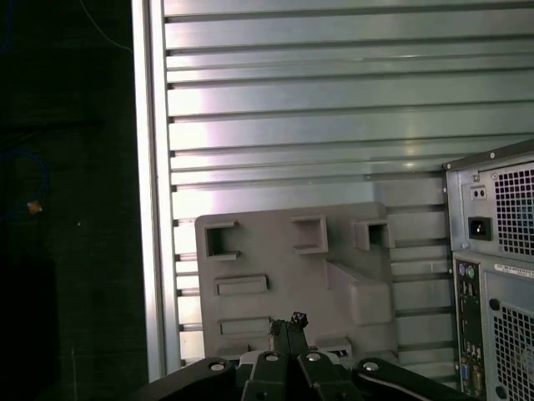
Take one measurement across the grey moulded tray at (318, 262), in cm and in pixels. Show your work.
Physical size ≈ 21.5 cm
Edge pixels: (200, 290), (390, 277)
Size in pixels = √((390 - 200)² + (290 - 277)²) = 190 px
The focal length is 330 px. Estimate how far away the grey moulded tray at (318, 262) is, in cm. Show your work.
Distance = focal length × physical size / size in pixels = 330 × 21.5 / 190 = 37.3 cm
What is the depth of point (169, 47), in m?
0.38
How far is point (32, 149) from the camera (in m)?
1.23
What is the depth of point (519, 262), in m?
0.28
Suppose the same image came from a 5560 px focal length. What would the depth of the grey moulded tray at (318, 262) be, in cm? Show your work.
Distance = focal length × physical size / size in pixels = 5560 × 21.5 / 190 = 629.2 cm
